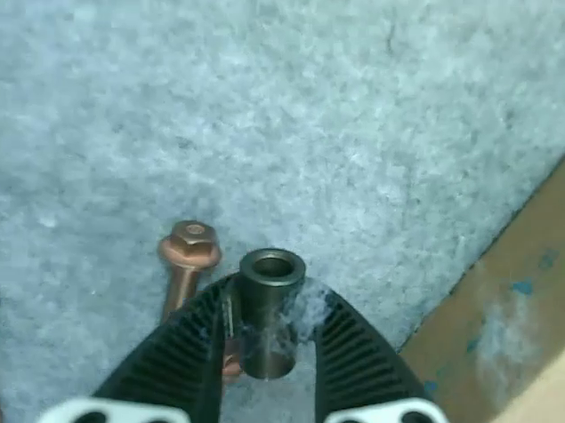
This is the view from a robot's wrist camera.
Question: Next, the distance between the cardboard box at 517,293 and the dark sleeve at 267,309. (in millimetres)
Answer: approx. 74 mm

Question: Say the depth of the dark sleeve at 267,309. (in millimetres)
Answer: approx. 106 mm

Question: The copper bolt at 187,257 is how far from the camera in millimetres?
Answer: approx. 127 mm

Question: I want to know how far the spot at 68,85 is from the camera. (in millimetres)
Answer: approx. 128 mm

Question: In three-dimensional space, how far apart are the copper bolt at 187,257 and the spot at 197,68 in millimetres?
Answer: approx. 59 mm

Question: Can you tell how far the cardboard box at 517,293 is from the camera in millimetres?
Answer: approx. 116 mm

